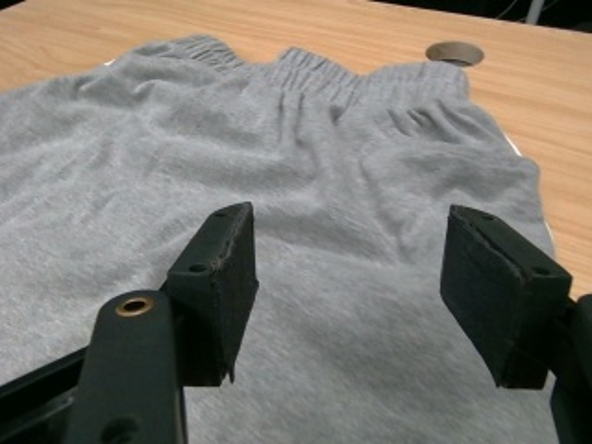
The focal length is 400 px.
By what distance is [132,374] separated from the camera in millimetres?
54

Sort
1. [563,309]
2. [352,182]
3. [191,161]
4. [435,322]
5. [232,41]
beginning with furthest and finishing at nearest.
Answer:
1. [232,41]
2. [191,161]
3. [352,182]
4. [435,322]
5. [563,309]

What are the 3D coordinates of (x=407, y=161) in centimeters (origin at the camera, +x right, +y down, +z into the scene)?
(6.3, -3.4, 22.2)

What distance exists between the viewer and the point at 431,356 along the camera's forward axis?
17.2 cm

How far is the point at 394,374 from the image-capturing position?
0.17 m

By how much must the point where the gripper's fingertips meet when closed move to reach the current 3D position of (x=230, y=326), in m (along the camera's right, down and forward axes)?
(-0.028, 0.014, -0.032)

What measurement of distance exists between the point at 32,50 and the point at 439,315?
18.21 inches

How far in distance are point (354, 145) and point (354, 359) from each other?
12.9cm

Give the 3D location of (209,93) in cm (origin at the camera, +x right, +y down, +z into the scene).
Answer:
(-6.0, -9.1, 28.7)

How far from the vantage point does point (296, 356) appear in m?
0.18

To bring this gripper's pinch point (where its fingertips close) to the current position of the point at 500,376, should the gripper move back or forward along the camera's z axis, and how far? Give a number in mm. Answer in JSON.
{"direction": "back", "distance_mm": 37}

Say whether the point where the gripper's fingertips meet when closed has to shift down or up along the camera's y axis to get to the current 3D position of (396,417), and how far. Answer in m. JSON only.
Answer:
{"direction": "down", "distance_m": 0.071}

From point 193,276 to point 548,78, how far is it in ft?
1.12

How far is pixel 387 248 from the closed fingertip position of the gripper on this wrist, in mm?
103

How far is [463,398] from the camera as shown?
0.521 feet

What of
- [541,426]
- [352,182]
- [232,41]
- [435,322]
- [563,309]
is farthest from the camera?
[232,41]

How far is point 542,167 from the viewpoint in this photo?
0.24 meters

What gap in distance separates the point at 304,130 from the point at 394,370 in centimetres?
15.7

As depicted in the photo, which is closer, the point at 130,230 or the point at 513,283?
the point at 513,283

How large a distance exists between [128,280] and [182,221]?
0.04 meters

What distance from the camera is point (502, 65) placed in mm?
323

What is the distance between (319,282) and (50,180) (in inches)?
7.81

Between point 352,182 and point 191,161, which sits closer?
point 352,182

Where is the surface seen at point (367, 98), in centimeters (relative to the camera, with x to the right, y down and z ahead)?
(4.9, -8.4, 27.4)

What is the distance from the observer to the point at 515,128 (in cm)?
26.8

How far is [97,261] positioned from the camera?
22.4 centimetres

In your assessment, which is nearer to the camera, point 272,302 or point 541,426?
point 541,426
